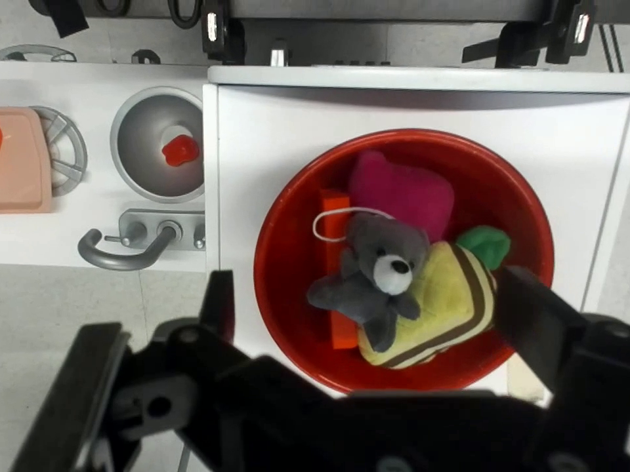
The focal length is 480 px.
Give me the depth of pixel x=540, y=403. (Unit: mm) 345 millimeters from the camera.
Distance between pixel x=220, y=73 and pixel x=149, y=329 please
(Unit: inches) It's about 42.4 inches.
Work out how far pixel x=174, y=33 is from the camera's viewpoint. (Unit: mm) Looks like 1014 millimeters.
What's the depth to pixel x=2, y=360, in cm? About 128.1 centimeters.
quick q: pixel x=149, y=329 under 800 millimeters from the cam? No
